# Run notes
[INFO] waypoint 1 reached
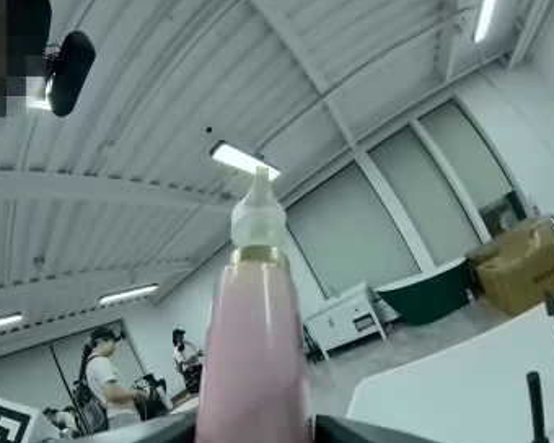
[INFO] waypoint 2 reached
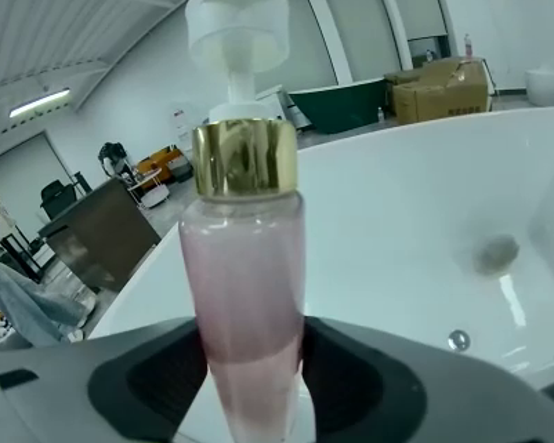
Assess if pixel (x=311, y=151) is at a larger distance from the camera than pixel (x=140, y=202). no
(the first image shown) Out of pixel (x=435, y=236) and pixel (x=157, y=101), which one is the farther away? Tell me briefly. Looks like pixel (x=435, y=236).
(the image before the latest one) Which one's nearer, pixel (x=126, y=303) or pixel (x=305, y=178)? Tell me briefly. The closer one is pixel (x=305, y=178).
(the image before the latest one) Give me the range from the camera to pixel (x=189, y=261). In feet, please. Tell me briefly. Estimated at 16.7 feet.
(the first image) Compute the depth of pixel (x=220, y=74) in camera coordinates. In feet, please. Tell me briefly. It's 6.7 feet away.
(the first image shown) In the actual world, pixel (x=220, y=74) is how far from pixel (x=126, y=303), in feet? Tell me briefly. Estimated: 18.1 feet.
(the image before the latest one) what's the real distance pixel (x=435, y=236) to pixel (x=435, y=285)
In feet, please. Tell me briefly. My estimate is 3.4 feet.
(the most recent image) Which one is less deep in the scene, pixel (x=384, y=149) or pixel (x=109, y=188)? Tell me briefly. Pixel (x=384, y=149), it seems.
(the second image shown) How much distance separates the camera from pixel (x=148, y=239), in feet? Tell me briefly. Approximately 4.5 feet.
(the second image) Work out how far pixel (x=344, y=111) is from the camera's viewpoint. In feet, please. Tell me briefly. The camera is 8.0 feet from pixel (x=344, y=111).
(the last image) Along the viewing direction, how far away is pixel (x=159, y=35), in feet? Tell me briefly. It's 8.6 feet away.
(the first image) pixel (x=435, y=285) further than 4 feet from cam yes
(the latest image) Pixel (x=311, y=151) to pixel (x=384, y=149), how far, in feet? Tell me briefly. The distance is about 0.8 feet.
